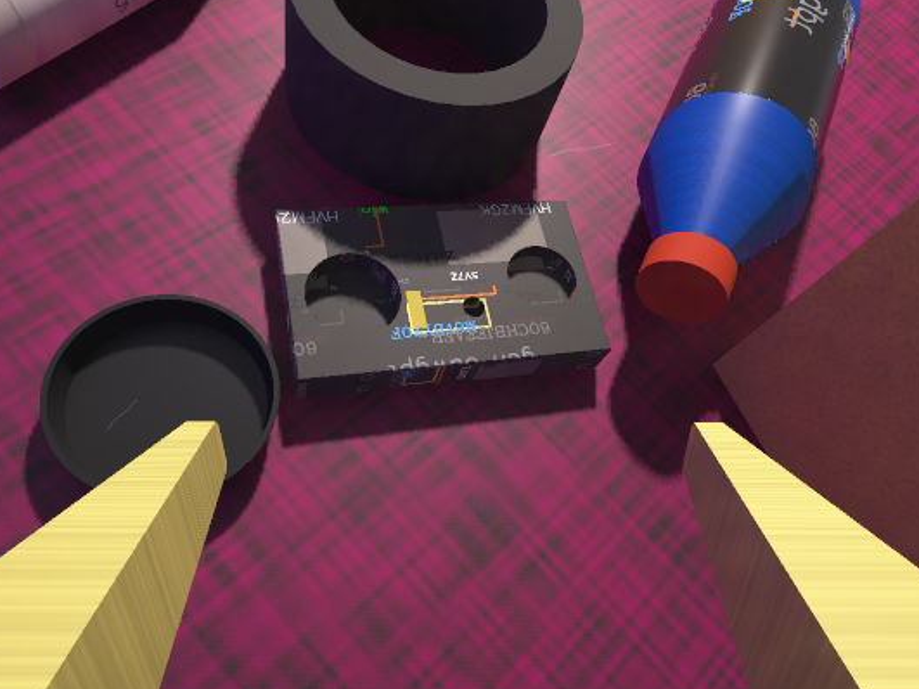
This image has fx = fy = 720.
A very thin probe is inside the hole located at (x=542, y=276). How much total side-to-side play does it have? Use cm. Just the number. 2.5
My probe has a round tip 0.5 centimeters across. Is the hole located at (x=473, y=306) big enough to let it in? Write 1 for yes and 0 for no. 1
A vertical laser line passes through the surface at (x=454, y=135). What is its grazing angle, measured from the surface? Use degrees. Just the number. 0
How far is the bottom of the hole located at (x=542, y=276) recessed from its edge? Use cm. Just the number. 0.6
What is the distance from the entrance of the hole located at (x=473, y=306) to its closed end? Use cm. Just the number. 0.4
